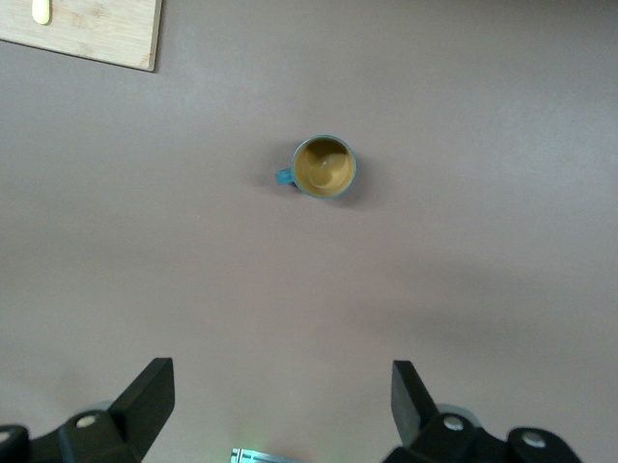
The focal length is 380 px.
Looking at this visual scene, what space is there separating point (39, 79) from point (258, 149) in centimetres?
35.3

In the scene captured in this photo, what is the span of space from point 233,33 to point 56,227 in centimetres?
42.5

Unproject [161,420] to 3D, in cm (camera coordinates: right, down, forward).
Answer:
(-5.6, 7.0, 13.8)

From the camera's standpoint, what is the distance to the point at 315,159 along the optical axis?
1.868ft

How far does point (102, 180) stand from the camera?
59.5 centimetres

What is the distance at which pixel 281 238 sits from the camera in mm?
599

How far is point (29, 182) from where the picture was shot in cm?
60.2

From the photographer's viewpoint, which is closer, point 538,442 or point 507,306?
point 538,442

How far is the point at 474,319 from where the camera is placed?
0.610 m

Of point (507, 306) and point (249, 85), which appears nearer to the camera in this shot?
point (249, 85)

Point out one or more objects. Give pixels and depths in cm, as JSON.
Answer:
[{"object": "cup", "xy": [324, 168], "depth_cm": 57.2}]

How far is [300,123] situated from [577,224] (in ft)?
1.481

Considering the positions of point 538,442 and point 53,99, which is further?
point 53,99

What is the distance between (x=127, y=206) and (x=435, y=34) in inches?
21.09

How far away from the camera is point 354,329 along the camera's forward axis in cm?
62.5

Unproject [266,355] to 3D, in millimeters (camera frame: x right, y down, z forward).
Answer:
(-77, 212, 644)

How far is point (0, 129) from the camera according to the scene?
0.586m

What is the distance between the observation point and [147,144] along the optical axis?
0.579 metres
